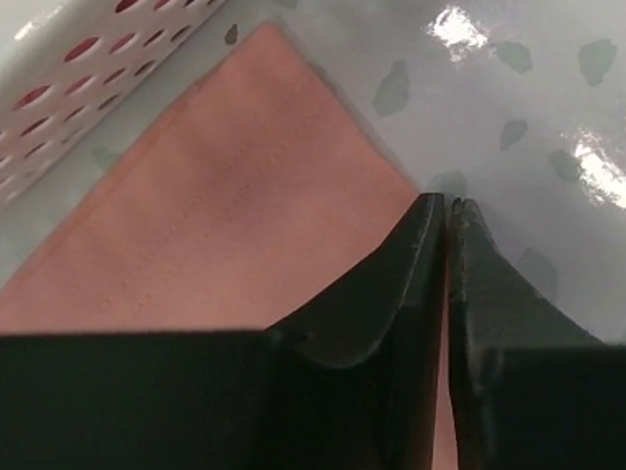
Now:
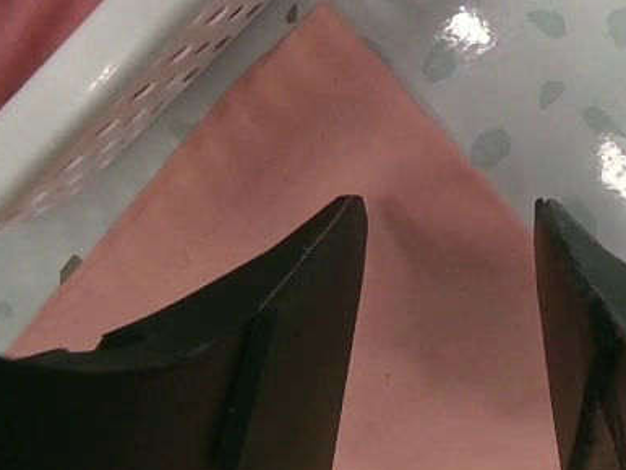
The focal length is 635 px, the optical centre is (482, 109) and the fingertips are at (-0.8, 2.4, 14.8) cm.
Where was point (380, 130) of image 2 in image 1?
[325, 166]
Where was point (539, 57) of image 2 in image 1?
[501, 93]
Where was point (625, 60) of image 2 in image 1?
[596, 100]
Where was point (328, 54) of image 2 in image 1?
[270, 81]
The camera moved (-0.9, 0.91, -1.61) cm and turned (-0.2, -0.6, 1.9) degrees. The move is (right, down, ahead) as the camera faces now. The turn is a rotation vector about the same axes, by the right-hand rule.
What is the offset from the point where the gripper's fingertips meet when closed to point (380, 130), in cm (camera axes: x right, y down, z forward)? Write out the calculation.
Same point in image 1: (325, 166)
Lens distortion: small
Corrected for the turn = (325, 166) rotated by (0.2, 0.6, -1.9) degrees = (334, 169)
Parallax in x = 334 - 380 = -46 px
Pixels from centre = 334 - 482 = -148 px
Depth = (focal length × move right - pixels from centre × move ahead) / parallax = (635 × (-0.9) - (-148) × (-1.61)) / (-46) = (-571.5 - 238.28) / (-46) = -809.78 / (-46) = 17.6 cm
Right of the camera = (x - centre x) × depth / focal length = (380 - 482) × 17.6 / 635 = -2.8 cm
Down from the camera = (y - centre y) × depth / focal length = (130 - 109) × 17.6 / 635 = 0.6 cm
Offset = (right, down, depth) - fingertips = (-2.8, 0.6, 17.6) - (-0.8, 2.4, 14.8) = (-2.0, -1.8, 2.8) cm
Would closing now pinch that exact spot? no
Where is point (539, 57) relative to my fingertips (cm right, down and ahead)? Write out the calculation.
Same point in image 1: (501, 93)
Lens distortion: small
Corrected for the turn = (501, 93) rotated by (0.2, 0.6, -1.9) degrees = (507, 90)
Parallax in y = 90 - 57 = 33 px
Pixels from centre = 90 - 109 = -19 px
Depth = (focal length × move down - pixels from centre × move ahead) / parallax = (635 × 0.91 - (-19) × (-1.61)) / 33 = (577.85 - 30.59) / 33 = 547.26 / 33 = 16.6 cm
Right of the camera = (x - centre x) × depth / focal length = (539 - 482) × 16.6 / 635 = 1.5 cm
Down from the camera = (y - centre y) × depth / focal length = (57 - 109) × 16.6 / 635 = -1.4 cm
Offset = (right, down, depth) - fingertips = (1.5, -1.4, 16.6) - (-0.8, 2.4, 14.8) = (2.3, -3.8, 1.8) cm
Would closing now pinch that exact spot? no
